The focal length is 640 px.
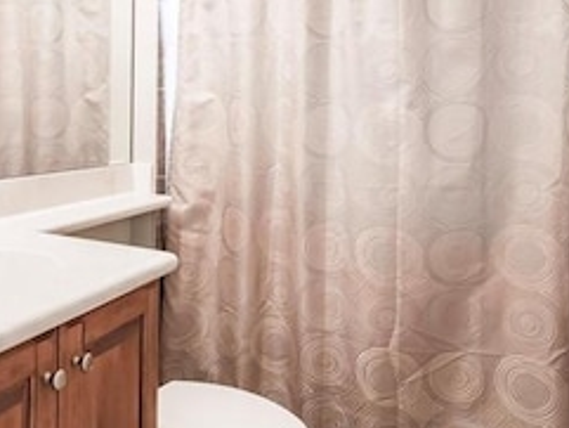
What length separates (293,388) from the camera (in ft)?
6.82

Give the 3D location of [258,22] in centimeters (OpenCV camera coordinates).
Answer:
(-9, -60, 194)

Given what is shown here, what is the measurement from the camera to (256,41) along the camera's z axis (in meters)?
1.95

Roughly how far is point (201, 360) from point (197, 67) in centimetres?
94

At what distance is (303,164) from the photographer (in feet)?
6.40

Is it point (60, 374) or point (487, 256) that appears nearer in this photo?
point (60, 374)

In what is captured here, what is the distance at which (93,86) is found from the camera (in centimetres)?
178

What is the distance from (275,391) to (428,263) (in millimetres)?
618

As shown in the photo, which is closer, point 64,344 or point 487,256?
point 64,344

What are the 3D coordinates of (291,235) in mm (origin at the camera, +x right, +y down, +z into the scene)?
(7, 54, 2005)

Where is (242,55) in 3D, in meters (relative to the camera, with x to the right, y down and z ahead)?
(-0.14, -0.50, 1.95)

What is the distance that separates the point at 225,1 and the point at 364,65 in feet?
1.60

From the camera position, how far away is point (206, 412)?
1.65m

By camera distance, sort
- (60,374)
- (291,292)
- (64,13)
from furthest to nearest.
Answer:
(291,292) → (64,13) → (60,374)

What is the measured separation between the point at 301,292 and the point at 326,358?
205 millimetres

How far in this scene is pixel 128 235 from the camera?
1989 mm

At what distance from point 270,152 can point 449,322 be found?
692 mm

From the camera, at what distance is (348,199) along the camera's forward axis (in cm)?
194

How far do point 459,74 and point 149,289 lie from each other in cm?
108

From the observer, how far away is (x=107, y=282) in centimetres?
103

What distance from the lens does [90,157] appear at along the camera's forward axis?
5.92 feet

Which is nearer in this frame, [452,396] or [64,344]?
[64,344]

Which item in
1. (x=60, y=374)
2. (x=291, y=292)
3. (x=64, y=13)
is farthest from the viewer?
(x=291, y=292)
